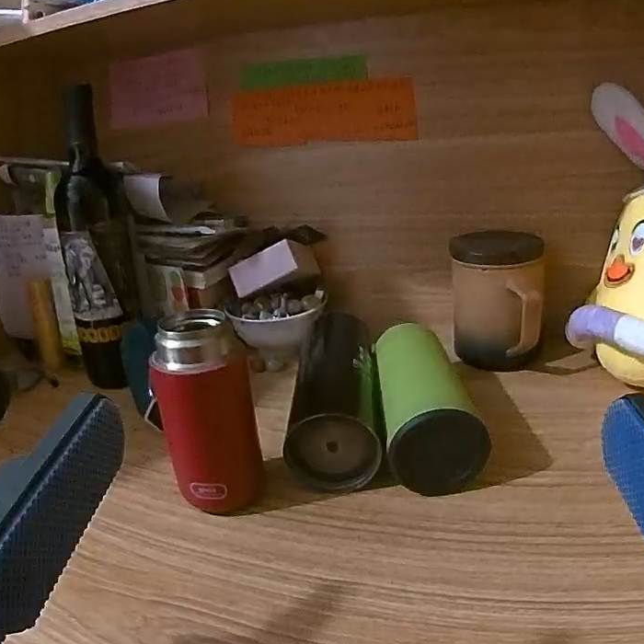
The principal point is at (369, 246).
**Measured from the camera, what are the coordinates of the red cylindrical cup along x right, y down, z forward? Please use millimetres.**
-93, 75, 312

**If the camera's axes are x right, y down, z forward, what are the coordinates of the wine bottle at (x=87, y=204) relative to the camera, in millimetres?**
-254, -33, 484

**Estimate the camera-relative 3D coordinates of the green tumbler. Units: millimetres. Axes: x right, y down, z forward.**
46, 119, 336

